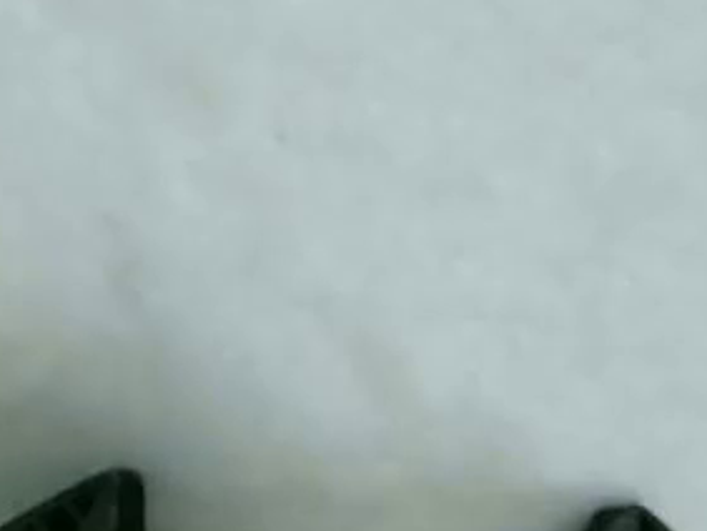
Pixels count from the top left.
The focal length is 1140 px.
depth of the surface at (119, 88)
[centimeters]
13.5cm.
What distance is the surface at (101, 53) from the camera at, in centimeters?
13.3cm.
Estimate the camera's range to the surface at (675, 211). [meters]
0.145m.
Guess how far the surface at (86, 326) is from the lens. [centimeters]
14.3cm.
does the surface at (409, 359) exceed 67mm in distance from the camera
Yes.
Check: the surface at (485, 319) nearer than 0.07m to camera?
No.
